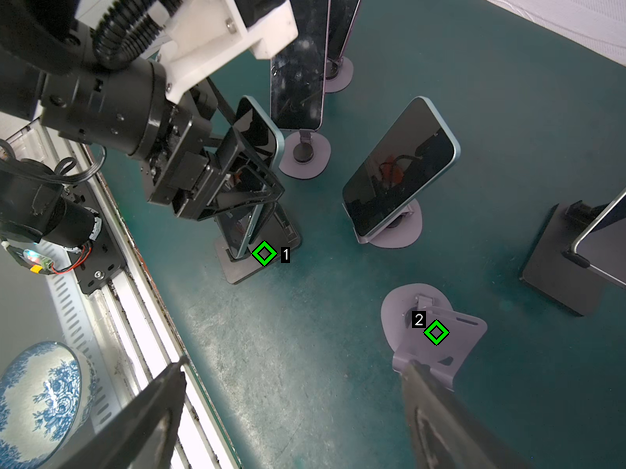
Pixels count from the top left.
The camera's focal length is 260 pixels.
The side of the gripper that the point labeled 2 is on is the right.
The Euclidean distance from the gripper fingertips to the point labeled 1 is 27.5cm.
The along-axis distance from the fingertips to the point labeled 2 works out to 11.1cm.
